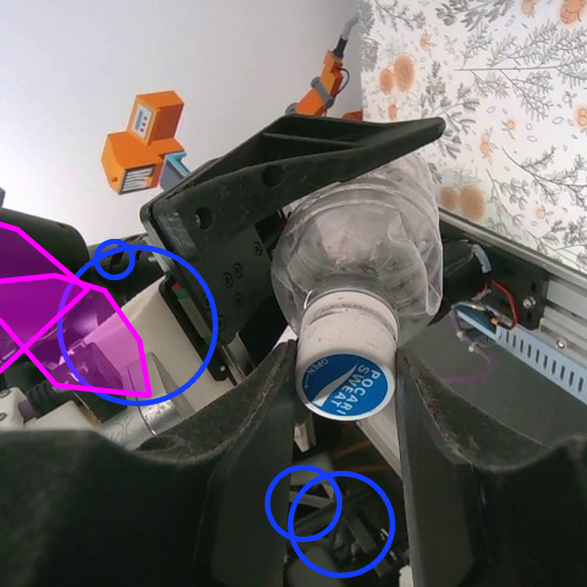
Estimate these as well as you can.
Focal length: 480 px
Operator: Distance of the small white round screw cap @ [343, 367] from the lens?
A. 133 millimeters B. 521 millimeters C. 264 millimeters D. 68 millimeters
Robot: A.
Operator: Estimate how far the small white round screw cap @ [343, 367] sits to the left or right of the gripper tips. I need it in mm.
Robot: Left: 1 millimeter
